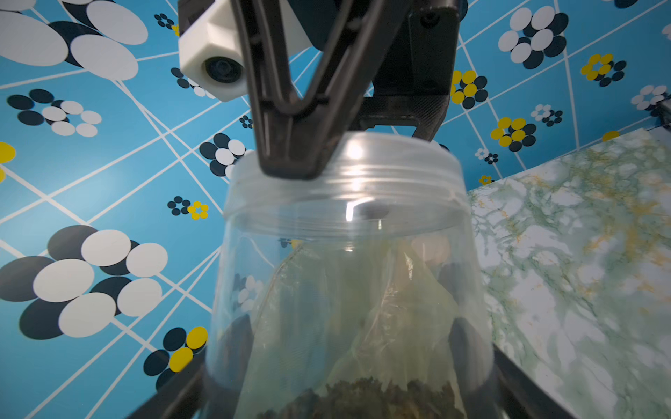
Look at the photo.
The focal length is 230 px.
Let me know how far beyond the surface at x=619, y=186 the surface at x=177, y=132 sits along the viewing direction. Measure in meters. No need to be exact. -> 0.10
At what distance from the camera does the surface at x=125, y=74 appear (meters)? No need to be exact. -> 0.47
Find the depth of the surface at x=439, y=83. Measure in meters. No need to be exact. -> 0.13
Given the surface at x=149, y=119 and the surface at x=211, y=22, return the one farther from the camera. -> surface at x=149, y=119
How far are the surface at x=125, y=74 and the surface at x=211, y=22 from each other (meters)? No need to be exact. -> 0.55
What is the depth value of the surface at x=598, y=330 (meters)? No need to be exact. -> 0.31
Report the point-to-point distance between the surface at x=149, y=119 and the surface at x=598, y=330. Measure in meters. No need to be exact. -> 0.81
